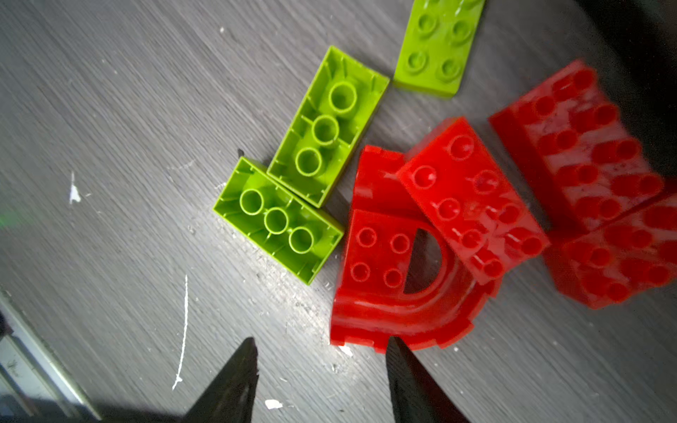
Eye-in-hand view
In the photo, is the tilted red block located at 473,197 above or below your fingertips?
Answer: Above
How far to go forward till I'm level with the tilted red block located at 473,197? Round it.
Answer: 3 centimeters
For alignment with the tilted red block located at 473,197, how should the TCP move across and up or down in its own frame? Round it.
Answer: Right 6 centimeters, up 5 centimeters
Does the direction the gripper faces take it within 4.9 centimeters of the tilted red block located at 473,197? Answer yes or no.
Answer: No
